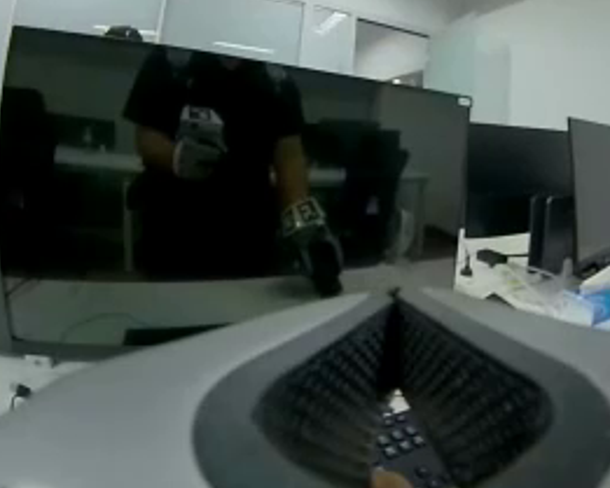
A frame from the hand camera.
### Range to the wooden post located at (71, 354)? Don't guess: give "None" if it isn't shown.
None

### From this vantage point, how far off is the spot at pixel (391, 190)?
47.8 cm or so.

### Please tell me the depth of the spot at pixel (557, 265) as seen from the camera.
89.5 cm or so.

